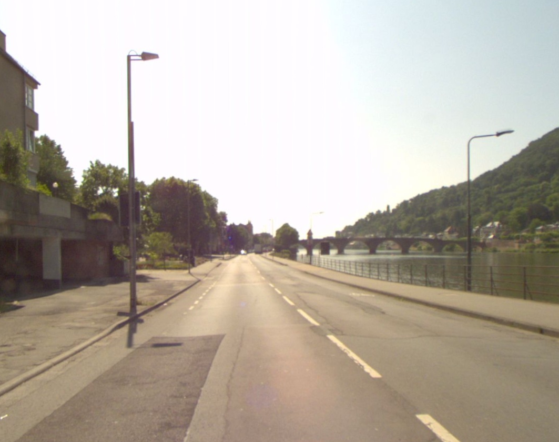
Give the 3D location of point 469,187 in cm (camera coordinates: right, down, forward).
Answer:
(778, -132, 2111)

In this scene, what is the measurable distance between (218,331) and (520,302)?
10.1m

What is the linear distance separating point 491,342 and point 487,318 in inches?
145

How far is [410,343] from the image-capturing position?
979cm

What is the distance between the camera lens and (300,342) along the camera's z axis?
9.52 meters

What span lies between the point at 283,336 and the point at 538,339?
5433 millimetres

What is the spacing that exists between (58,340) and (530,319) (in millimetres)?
12017

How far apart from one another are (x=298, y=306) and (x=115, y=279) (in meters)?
17.0

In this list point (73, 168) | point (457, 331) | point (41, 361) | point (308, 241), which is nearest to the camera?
point (41, 361)

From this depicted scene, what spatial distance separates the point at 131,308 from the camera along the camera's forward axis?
589 inches

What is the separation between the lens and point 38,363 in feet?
24.3

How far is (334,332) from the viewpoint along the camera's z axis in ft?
36.0

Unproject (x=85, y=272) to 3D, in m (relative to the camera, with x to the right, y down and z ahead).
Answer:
(-12.19, 3.25, 28.61)

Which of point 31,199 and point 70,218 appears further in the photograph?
point 70,218

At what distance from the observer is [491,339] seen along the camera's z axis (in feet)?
36.7

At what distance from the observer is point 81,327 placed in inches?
450

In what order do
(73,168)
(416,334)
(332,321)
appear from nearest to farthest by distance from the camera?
1. (416,334)
2. (332,321)
3. (73,168)

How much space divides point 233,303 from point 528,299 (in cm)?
953

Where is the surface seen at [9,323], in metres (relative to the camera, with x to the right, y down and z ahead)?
(-7.20, 2.71, 11.88)

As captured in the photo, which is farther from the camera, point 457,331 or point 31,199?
point 31,199

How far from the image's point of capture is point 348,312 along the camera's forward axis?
15.6 m

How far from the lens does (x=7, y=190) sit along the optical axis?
14932 mm

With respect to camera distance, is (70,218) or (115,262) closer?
(70,218)
